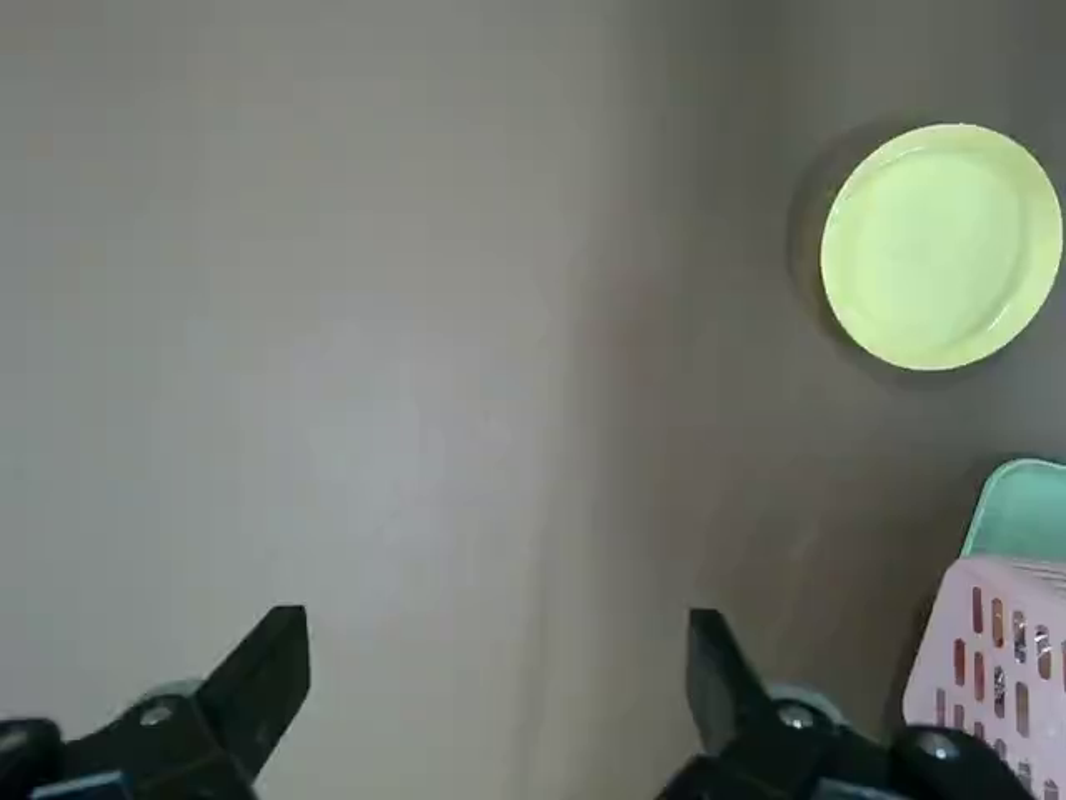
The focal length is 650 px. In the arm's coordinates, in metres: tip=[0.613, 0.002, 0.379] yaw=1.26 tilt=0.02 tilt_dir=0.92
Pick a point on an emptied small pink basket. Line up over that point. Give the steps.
Emptied small pink basket: pixel (990, 665)
Where the gripper would land: (525, 409)
Offset right in the image ≈ 0.320 m
Offset up in the image ≈ -0.165 m
Image right, in the arm's axes = (cos(yaw), sin(yaw)) = (cos(1.26), sin(1.26)) = (0.306, 0.952)
Image up, in the arm's axes = (-sin(yaw), cos(yaw)) = (-0.952, 0.306)
Move = offset right · image right + offset up · image up = 0.320 · (0.306, 0.952) + (-0.165) · (-0.952, 0.306) = (0.255, 0.254) m
New position = tip + move = (0.613, 0.002) + (0.255, 0.254) = (0.868, 0.256) m
Distance to move = √(0.255² + 0.254²) = 0.360 m
Lined up before moving (within 0.02 m)? 0.360 ≥ 0.02, so no
